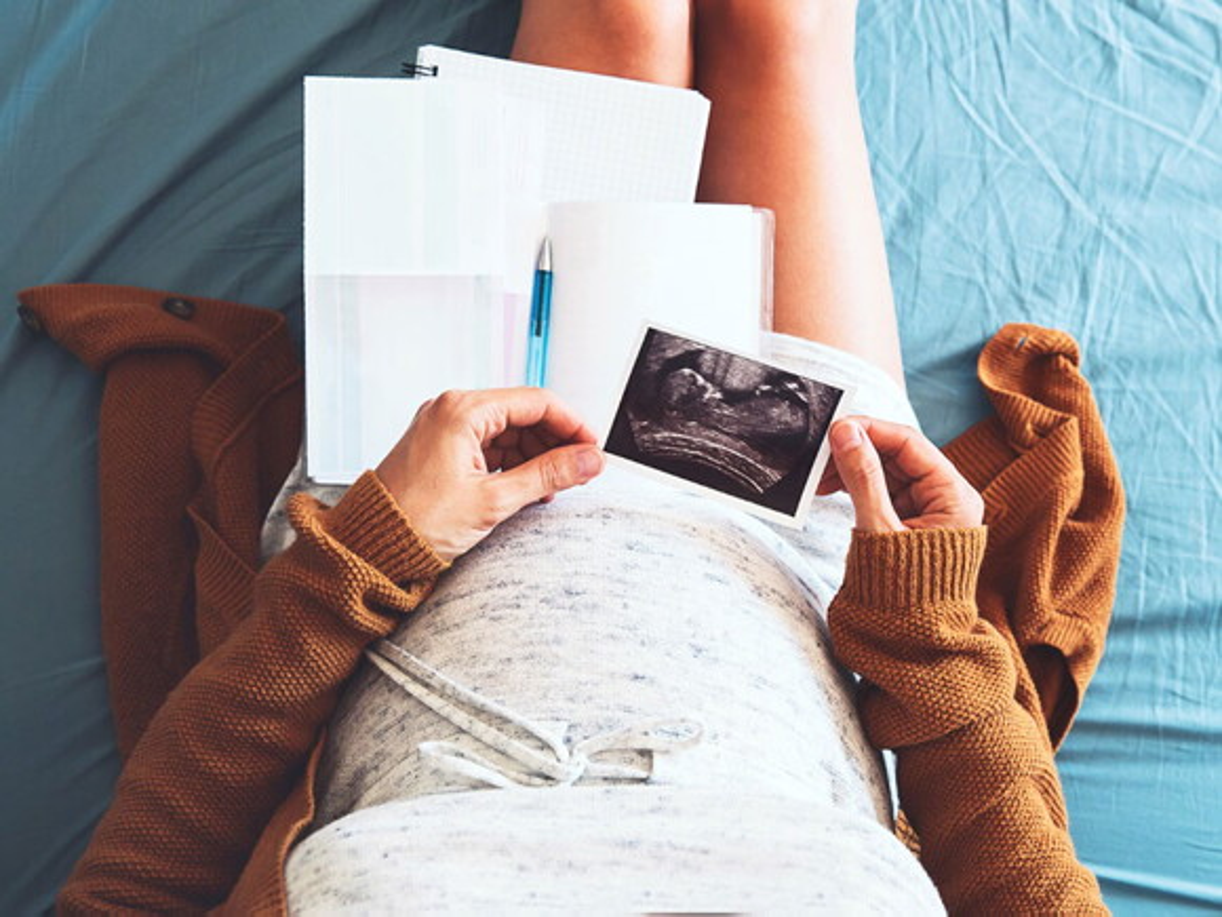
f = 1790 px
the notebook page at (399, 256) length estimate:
26 cm
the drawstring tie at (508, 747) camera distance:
97 cm
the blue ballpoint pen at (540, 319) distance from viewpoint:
118 cm
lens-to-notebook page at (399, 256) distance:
115 cm
